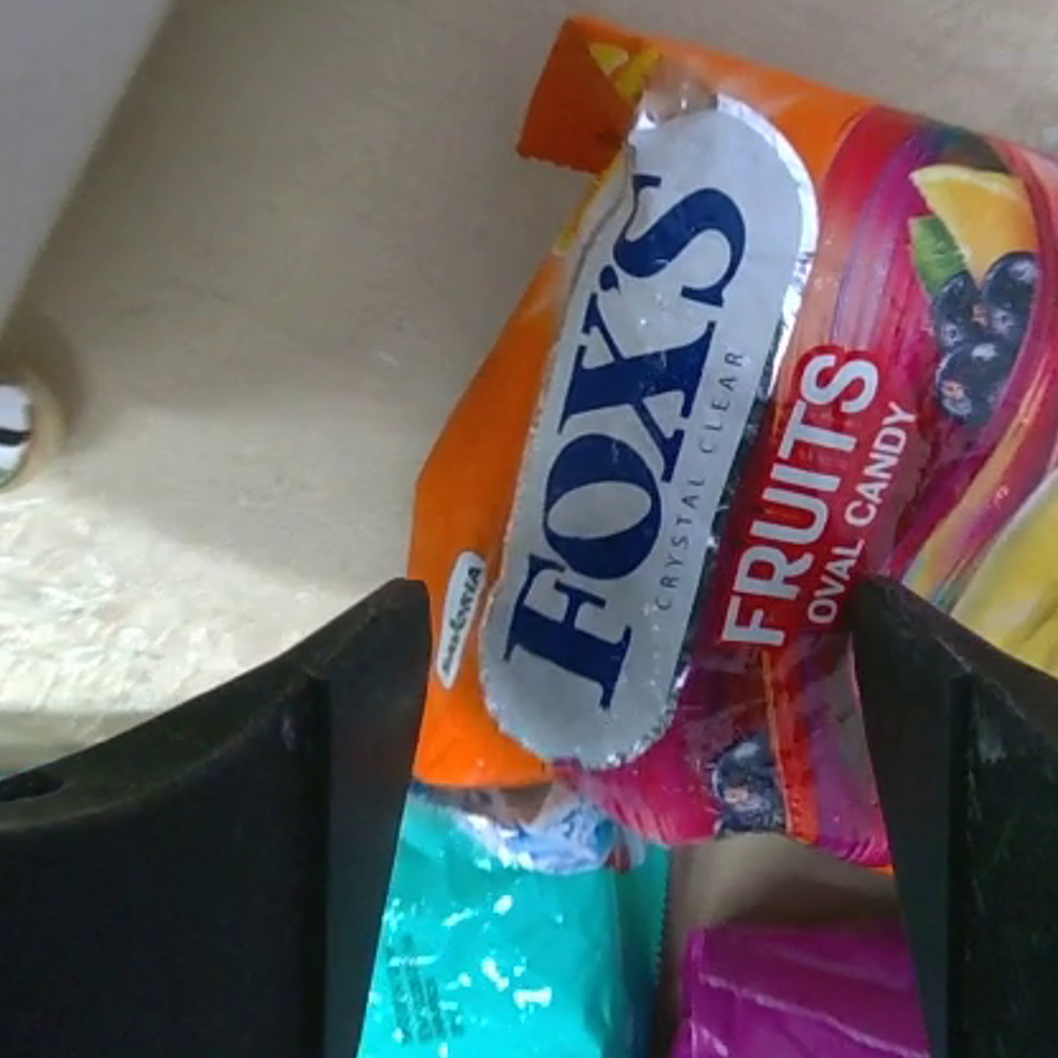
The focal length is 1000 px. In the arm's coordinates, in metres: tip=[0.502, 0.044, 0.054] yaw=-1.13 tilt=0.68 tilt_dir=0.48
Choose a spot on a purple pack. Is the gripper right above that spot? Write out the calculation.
Purple pack: pixel (792, 1005)
Spot straight below the gripper: (640, 597)
Offset right in the image ≈ 0.024 m
Offset up in the image ≈ -0.066 m
Image right, in the arm's axes = (cos(yaw), sin(yaw)) = (cos(-1.13), sin(-1.13)) = (0.427, -0.904)
Image up, in the arm's axes = (-sin(yaw), cos(yaw)) = (0.904, 0.427)
Move = offset right × image right + offset up × image up = 0.024 × (0.427, -0.904) + (-0.066) × (0.904, 0.427) = (-0.049, -0.050) m
New position = tip + move = (0.502, 0.044) + (-0.049, -0.050) = (0.453, -0.006) m
Distance to move = √((-0.049)² + (-0.050)²) = 0.070 m
Lined up (within 0.02 m)? 0.070 ≥ 0.02, so no
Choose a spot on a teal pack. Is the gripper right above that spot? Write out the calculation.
Teal pack: pixel (515, 975)
Spot straight below the gripper: (640, 597)
Offset right in the image ≈ -0.021 m
Offset up in the image ≈ -0.071 m
Image right, in the arm's axes = (cos(yaw), sin(yaw)) = (cos(-1.13), sin(-1.13)) = (0.427, -0.904)
Image up, in the arm's axes = (-sin(yaw), cos(yaw)) = (0.904, 0.427)
Move = offset right × image right + offset up × image up = -0.021 × (0.427, -0.904) + (-0.071) × (0.904, 0.427) = (-0.073, -0.011) m
New position = tip + move = (0.502, 0.044) + (-0.073, -0.011) = (0.429, 0.033) m
Distance to move = √((-0.073)² + (-0.011)²) = 0.074 m
Lined up (within 0.02 m)? 0.074 ≥ 0.02, so no
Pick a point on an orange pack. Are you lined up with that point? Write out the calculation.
Orange pack: pixel (830, 339)
Spot straight below the gripper: (640, 597)
Offset right in the image ≈ 0.026 m
Offset up in the image ≈ 0.039 m
Image right, in the arm's axes = (cos(yaw), sin(yaw)) = (cos(-1.13), sin(-1.13)) = (0.427, -0.904)
Image up, in the arm's axes = (-sin(yaw), cos(yaw)) = (0.904, 0.427)
Move = offset right × image right + offset up × image up = 0.026 × (0.427, -0.904) + 0.039 × (0.904, 0.427) = (0.046, -0.007) m
New position = tip + move = (0.502, 0.044) + (0.046, -0.007) = (0.548, 0.037) m
Distance to move = √(0.046² + (-0.007)²) = 0.047 m
Lined up (within 0.02 m)? 0.047 ≥ 0.02, so no
